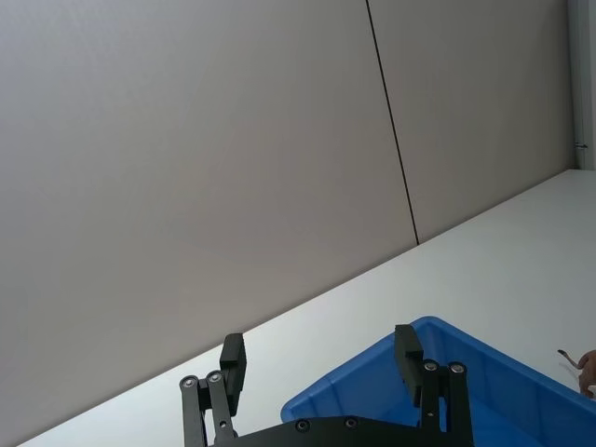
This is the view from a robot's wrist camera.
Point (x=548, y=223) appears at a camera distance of 59.2 centimetres.
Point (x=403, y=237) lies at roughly 68.0 centimetres from the camera.
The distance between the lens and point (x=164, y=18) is 46.0 centimetres.
